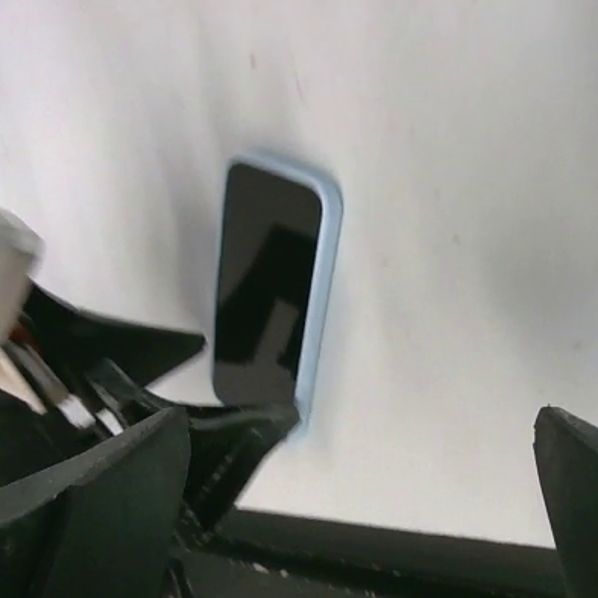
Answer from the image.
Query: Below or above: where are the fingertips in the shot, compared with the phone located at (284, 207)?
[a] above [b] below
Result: [b] below
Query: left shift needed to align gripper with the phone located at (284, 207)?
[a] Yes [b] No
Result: [a] Yes
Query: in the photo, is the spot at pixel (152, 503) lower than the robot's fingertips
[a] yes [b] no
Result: [a] yes
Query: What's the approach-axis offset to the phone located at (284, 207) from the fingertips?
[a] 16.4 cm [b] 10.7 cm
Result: [a] 16.4 cm
